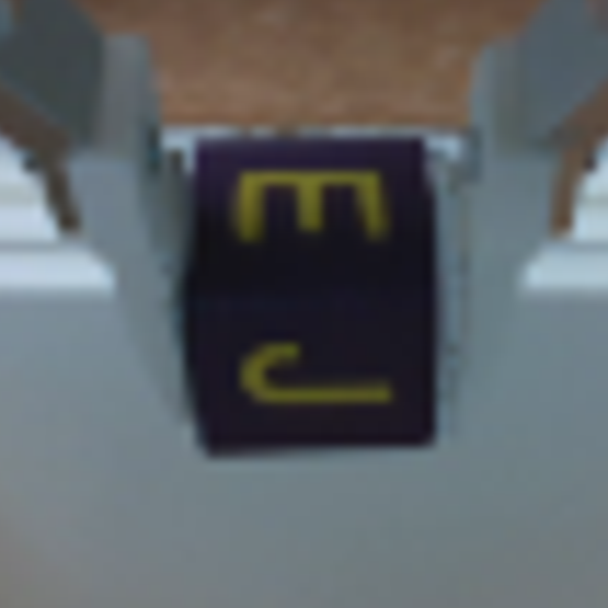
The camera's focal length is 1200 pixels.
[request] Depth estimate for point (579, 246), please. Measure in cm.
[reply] roughly 28.7 cm
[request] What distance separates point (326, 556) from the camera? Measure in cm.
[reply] roughly 34.4 cm
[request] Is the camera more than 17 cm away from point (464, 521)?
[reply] yes
